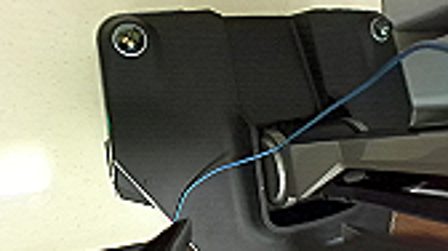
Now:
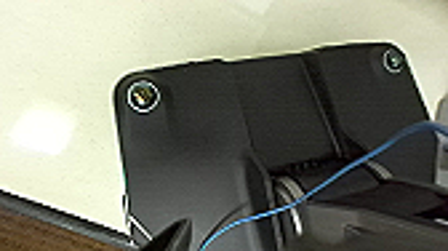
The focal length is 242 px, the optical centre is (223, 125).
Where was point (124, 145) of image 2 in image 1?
[108, 90]
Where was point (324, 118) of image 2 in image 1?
[310, 81]
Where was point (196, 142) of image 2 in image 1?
[184, 93]
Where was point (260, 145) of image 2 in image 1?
[247, 102]
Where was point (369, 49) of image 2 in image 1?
[357, 16]
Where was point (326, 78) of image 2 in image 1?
[316, 41]
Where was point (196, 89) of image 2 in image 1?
[186, 38]
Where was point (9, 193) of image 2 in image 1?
out of view
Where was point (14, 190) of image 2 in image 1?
out of view
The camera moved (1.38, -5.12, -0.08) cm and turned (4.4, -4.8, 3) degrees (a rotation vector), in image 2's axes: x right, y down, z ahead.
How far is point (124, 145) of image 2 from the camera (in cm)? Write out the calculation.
In image 1: (108, 90)
Lens distortion: small
With the camera's turn undone = (108, 90) rotated by (-4.4, 4.8, -3) degrees = (132, 115)
Disparity in y = 115 - 145 = -30 px
Pixels from centre = 115 - 125 = -10 px
Depth = (focal length × move down - pixels from centre × move ahead) / disparity = (242 × (-5.12) - (-10) × (-0.08)) / (-30) = (-1239.04 - 0.8) / (-30) = -1239.84 / (-30) = 41.3 cm
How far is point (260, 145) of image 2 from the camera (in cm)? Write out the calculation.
In image 1: (247, 102)
Lens distortion: small
With the camera's turn undone = (247, 102) rotated by (-4.4, 4.8, -3) degrees = (267, 119)
Disparity in y = 119 - 145 = -26 px
Pixels from centre = 119 - 125 = -6 px
Depth = (focal length × move down - pixels from centre × move ahead) / disparity = (242 × (-5.12) - (-6) × (-0.08)) / (-26) = (-1239.04 - 0.48) / (-26) = -1239.52 / (-26) = 47.7 cm
